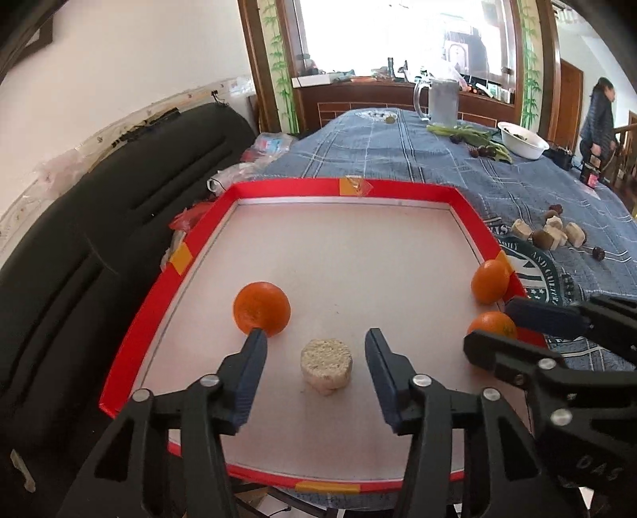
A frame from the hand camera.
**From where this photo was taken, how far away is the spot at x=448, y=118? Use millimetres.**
Approx. 453 millimetres.

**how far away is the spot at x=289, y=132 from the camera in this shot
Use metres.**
Approx. 1.46 metres.

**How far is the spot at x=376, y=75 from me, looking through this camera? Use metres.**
Approx. 0.97 metres.

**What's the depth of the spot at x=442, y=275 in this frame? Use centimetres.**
Approx. 18 centimetres.

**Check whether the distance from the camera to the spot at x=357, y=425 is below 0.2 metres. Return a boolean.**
True

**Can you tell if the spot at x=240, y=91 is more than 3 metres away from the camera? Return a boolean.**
False

